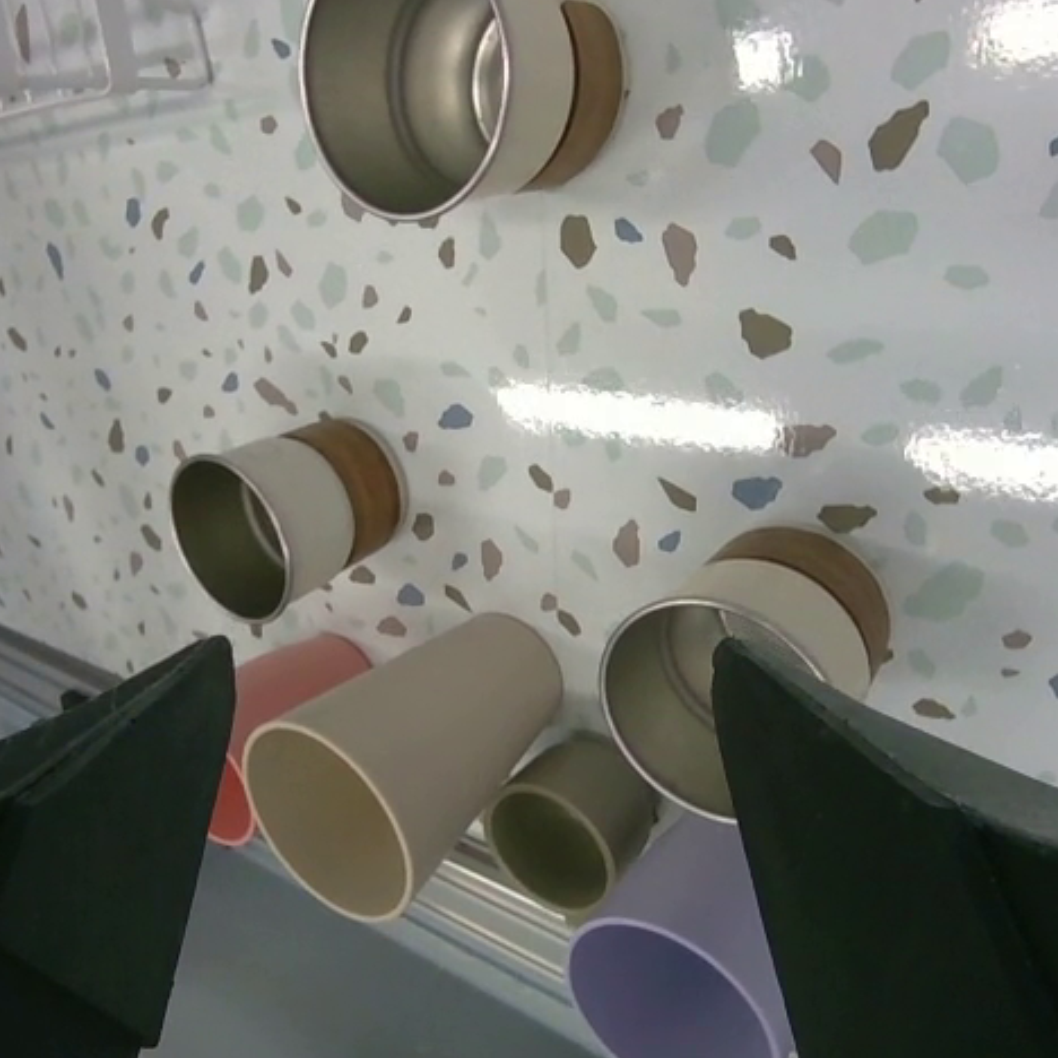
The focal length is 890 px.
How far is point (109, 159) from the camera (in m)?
0.464
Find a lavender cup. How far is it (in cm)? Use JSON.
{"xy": [688, 1002], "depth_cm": 33.1}
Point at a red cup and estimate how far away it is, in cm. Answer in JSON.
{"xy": [281, 672], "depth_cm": 45.0}
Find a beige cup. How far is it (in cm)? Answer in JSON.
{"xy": [394, 765], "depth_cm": 31.5}
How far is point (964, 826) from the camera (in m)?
0.073
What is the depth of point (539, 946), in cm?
48.8
